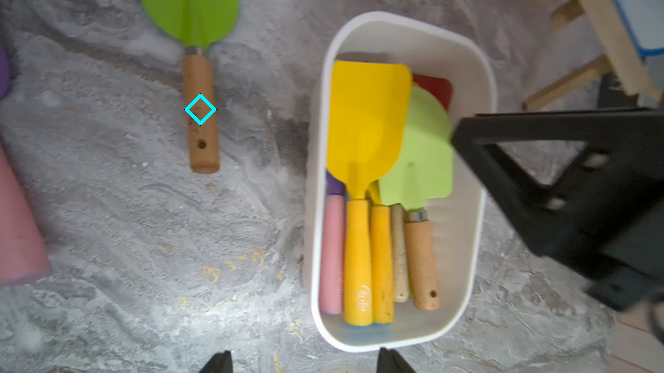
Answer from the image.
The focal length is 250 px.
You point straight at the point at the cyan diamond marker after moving 76mm to the left and 75mm up.
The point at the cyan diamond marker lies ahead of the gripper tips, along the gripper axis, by 131mm.
